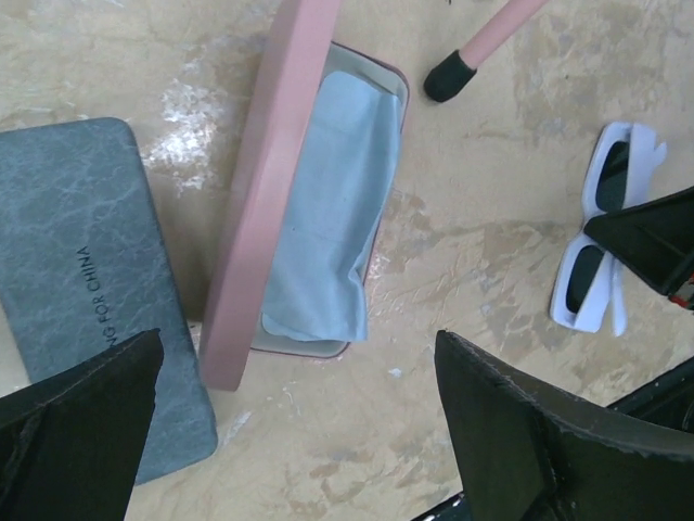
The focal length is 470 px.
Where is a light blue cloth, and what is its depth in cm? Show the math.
Pixel: (313, 309)
Opposite edges: (311, 340), (358, 78)
Apparent span = sqrt((358 - 311)**2 + (340 - 78)**2) = 266 px
Physical span ~ 14.2 cm
Distance = focal length * physical span / apparent span = 470 * 14.2 / 266 = 25.1 cm
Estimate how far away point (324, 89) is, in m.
0.24
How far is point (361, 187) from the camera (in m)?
0.26
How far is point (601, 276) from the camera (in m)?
0.32
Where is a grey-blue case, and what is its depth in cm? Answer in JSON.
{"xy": [52, 179], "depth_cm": 18.0}
